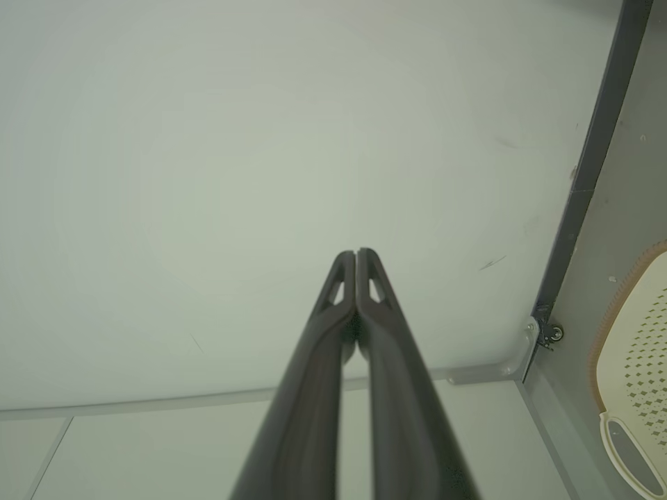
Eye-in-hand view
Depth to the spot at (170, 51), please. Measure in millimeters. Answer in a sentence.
The estimated depth of the spot at (170, 51) from the camera is 458 mm.
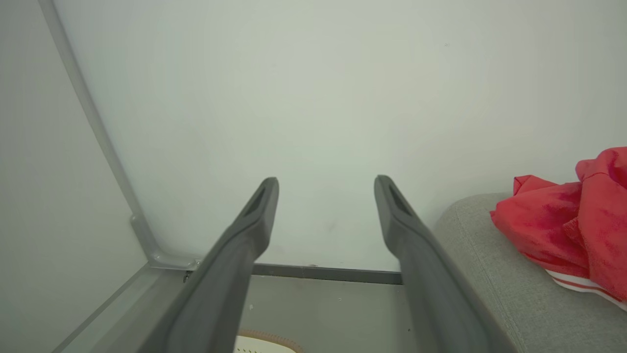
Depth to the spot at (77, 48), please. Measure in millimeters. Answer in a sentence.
The estimated depth of the spot at (77, 48) from the camera is 567 mm.
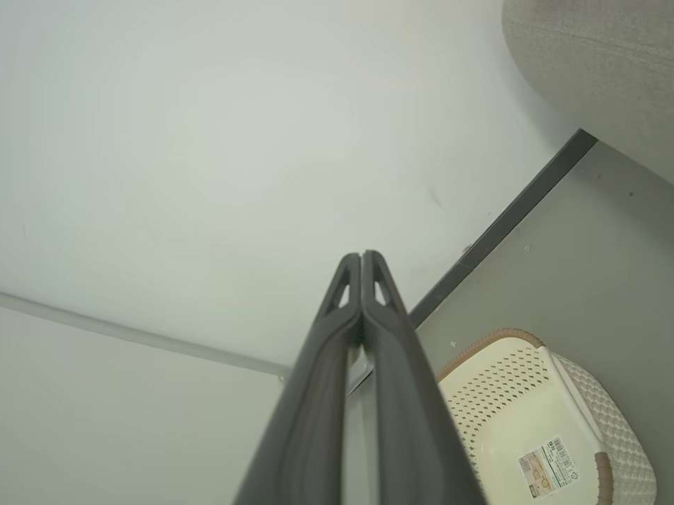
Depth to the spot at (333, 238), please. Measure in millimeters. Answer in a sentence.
The estimated depth of the spot at (333, 238) from the camera is 688 mm.
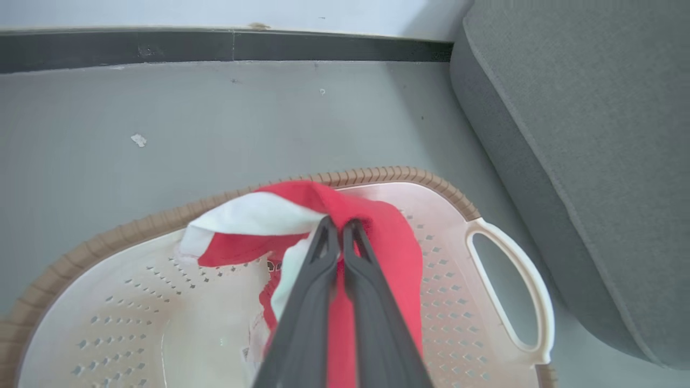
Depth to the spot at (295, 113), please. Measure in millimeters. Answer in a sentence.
The estimated depth of the spot at (295, 113) from the camera is 394 mm.
